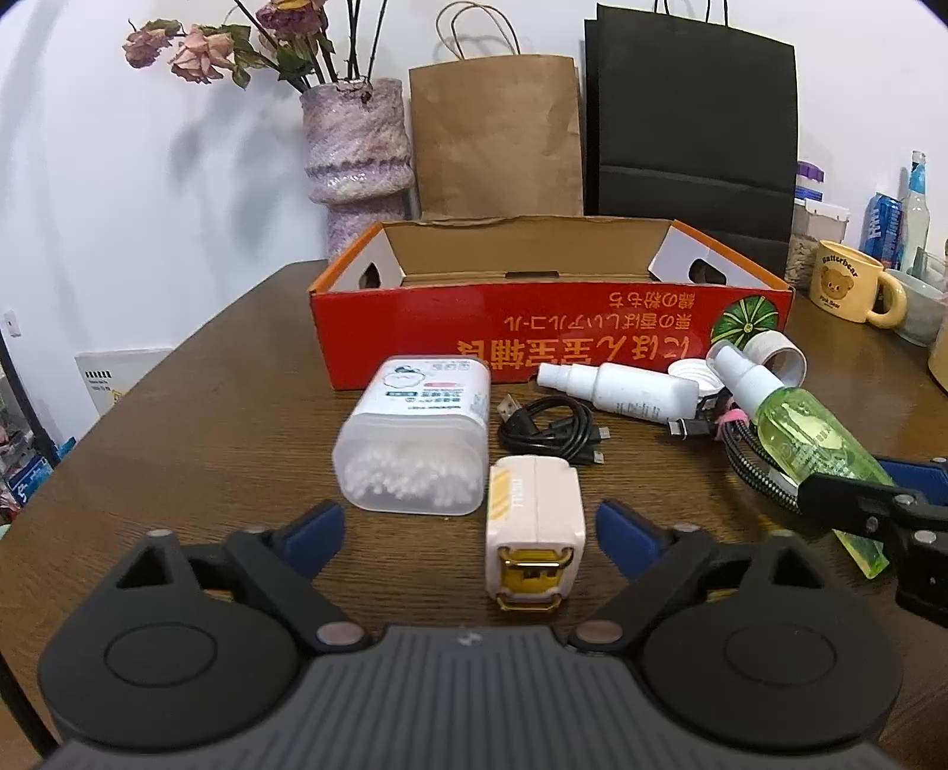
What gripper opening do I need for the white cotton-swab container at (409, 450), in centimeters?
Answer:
around 6.4 cm
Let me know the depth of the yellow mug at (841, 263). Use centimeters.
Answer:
around 36.3 cm
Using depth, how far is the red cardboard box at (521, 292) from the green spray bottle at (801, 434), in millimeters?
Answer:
around 168 mm
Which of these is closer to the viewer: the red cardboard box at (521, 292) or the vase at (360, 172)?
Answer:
the red cardboard box
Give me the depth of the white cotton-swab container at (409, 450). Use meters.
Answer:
around 0.183 m
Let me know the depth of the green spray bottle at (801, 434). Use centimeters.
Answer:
around 13.6 cm
